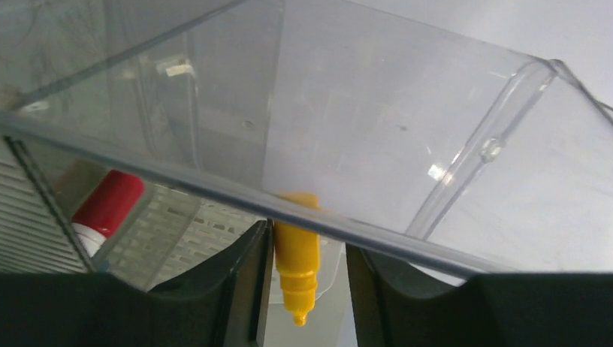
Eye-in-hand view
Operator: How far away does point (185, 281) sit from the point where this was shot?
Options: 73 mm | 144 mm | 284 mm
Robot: 73 mm
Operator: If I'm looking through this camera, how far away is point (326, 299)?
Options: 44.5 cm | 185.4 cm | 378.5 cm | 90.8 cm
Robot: 44.5 cm
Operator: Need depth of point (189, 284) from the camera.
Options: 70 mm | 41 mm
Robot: 70 mm
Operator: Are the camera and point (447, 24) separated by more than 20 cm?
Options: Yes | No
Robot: Yes
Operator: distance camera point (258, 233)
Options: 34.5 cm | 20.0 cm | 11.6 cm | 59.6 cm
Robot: 11.6 cm
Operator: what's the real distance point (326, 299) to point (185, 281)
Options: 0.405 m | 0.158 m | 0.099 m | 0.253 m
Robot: 0.405 m
